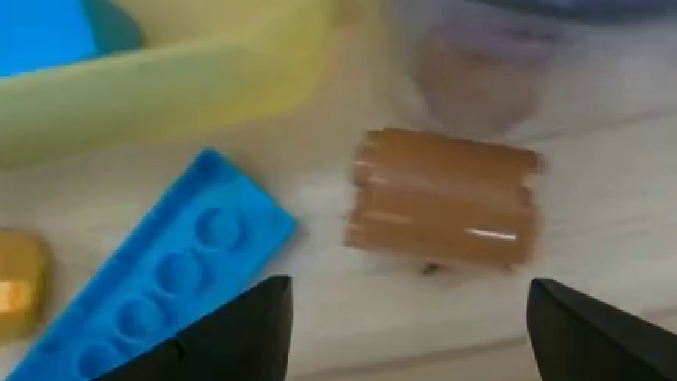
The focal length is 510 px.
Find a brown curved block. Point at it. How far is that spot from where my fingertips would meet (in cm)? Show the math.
Where the fingertips would meet: pixel (413, 296), depth ≈ 10.9 cm
Brown curved block: pixel (446, 208), depth ≈ 11.6 cm
Ahead = object depth - fingertip depth = 11.6 - 10.9 = 0.7 cm
Right of the fingertips ≈ 0.8 cm
Down from the fingertips ≈ -1.9 cm
Distance = √(ahead² + right² + down²) = √(0.7² + 0.8² + (-1.9)²) = 2.2 cm
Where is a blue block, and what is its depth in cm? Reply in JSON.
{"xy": [197, 249], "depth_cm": 13.5}
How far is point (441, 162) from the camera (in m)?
0.118
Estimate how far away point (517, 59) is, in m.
0.141
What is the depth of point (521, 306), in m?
0.139
